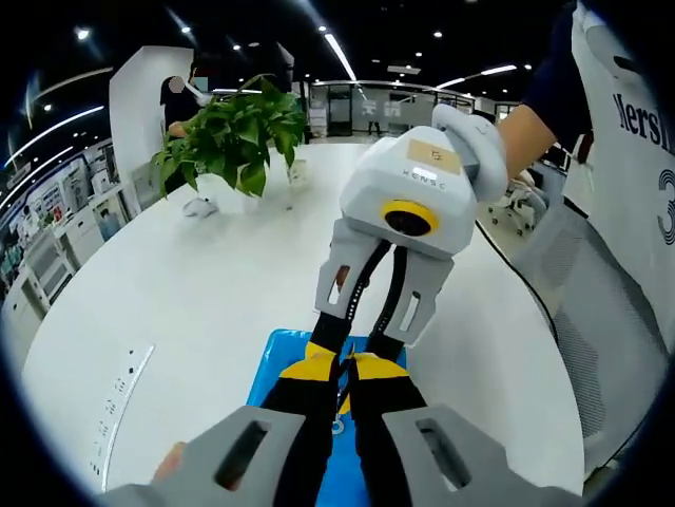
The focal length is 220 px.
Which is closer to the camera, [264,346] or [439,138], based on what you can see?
[439,138]

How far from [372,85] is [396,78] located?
68.1 centimetres

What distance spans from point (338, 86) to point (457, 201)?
667.1 centimetres

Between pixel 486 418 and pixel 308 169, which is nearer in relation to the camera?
pixel 486 418

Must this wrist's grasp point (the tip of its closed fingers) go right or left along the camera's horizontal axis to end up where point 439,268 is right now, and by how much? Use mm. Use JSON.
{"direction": "right", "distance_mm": 62}

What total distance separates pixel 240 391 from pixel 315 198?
1.667 ft

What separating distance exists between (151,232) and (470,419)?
807 millimetres

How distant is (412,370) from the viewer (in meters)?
0.205

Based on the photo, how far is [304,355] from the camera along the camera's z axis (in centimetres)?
21.0

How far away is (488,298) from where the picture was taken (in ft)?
0.916

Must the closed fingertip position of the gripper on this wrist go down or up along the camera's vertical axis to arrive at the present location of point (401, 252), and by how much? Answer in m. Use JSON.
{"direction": "up", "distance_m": 0.059}

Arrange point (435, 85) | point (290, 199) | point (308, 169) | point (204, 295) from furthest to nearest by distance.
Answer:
point (435, 85) > point (308, 169) > point (290, 199) > point (204, 295)

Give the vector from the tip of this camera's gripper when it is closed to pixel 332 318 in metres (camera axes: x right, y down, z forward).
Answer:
(-0.009, -0.017, 0.024)

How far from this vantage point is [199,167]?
14.16 inches

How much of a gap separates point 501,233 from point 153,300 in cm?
253.0

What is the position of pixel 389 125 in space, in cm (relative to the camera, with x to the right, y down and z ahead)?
(134.2, -356.9, 533.1)

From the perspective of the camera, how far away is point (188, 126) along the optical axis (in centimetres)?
39.4

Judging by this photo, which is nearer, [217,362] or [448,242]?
[448,242]

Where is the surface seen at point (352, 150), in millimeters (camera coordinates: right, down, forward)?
(70, -629, 1252)

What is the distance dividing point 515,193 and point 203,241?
2542 millimetres

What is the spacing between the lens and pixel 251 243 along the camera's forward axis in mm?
413

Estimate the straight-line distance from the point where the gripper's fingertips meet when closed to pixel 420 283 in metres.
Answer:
0.066

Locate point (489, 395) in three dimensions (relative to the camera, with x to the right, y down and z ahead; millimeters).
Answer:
(160, 152, 162)

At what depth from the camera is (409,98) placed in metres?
4.818

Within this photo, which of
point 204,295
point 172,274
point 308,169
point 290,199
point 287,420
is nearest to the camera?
point 287,420

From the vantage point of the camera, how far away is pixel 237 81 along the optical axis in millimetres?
3736

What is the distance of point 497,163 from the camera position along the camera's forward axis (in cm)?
8.3
